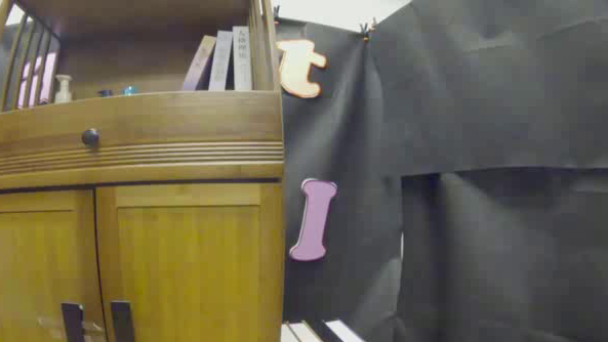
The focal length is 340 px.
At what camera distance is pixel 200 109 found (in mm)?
440

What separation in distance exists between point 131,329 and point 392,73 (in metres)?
1.231

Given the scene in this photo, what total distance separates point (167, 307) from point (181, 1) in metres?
0.776

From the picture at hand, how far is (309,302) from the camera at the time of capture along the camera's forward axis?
1.055 m

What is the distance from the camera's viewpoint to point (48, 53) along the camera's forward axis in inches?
25.78

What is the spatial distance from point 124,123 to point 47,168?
0.449ft

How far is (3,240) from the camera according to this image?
1.089 ft

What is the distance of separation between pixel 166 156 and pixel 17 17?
103.0cm

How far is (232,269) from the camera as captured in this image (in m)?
0.427

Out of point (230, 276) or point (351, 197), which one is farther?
point (351, 197)

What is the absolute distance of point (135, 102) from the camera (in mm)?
413

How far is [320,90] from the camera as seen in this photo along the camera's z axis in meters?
1.173

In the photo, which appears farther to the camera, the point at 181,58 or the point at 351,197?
the point at 351,197

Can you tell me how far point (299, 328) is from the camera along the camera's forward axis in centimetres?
59.4

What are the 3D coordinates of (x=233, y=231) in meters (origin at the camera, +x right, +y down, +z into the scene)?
(-0.097, 0.095, 0.433)

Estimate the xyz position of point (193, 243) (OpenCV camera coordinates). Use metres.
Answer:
(-0.151, 0.112, 0.417)

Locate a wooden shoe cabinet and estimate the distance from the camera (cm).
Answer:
(123,158), 39.6 cm
